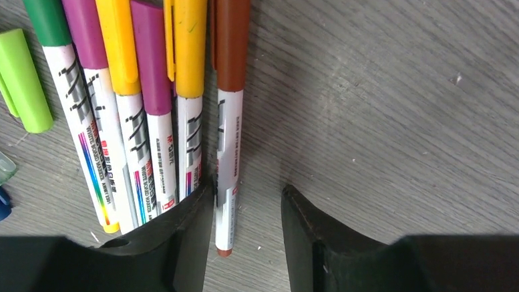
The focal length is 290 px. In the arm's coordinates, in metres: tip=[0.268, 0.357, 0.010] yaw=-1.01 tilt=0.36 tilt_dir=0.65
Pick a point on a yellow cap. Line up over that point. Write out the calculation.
Yellow cap: at (113, 6)
Going straight down, the gripper lands at: (245, 189)
Error right in the image ≈ -0.042 m
Error up in the image ≈ 0.085 m
Image right, in the arm's axes = (cos(yaw), sin(yaw)) = (cos(-1.01), sin(-1.01)) = (0.532, -0.847)
Image up, in the arm's axes = (-sin(yaw), cos(yaw)) = (0.847, 0.532)
Move = error right * image right + error up * image up = -0.042 * (0.532, -0.847) + 0.085 * (0.847, 0.532) = (0.050, 0.081) m
Target = tip + move = (0.268, 0.357) + (0.050, 0.081) = (0.318, 0.438) m
Distance to move = sqrt(0.050^2 + 0.081^2) = 0.095 m
Lined up already (within 0.02 m)? 0.095 >= 0.02, so no
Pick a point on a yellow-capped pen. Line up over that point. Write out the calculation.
Yellow-capped pen: at (178, 49)
Going straight down, the gripper lands at: (245, 189)
Error right in the image ≈ -0.023 m
Error up in the image ≈ 0.071 m
Image right, in the arm's axes = (cos(yaw), sin(yaw)) = (cos(-1.01), sin(-1.01)) = (0.532, -0.847)
Image up, in the arm's axes = (-sin(yaw), cos(yaw)) = (0.847, 0.532)
Move = error right * image right + error up * image up = -0.023 * (0.532, -0.847) + 0.071 * (0.847, 0.532) = (0.048, 0.057) m
Target = tip + move = (0.268, 0.357) + (0.048, 0.057) = (0.316, 0.414) m
Distance to move = sqrt(0.048^2 + 0.057^2) = 0.075 m
Lined up already (within 0.02 m)? 0.075 >= 0.02, so no
